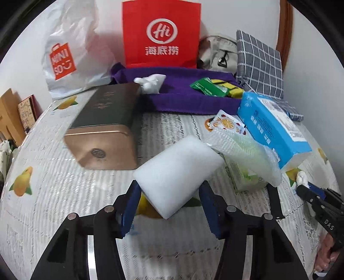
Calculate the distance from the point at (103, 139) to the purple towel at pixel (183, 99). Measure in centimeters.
About 15.2 cm
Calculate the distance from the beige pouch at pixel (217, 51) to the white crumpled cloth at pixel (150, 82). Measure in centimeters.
About 31.5 cm
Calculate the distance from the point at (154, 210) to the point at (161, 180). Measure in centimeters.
About 4.1 cm
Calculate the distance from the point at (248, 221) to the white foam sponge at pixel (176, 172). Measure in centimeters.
About 7.1 cm
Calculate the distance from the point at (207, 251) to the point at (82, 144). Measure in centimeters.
About 16.6 cm
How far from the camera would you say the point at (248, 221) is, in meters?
About 0.060 m
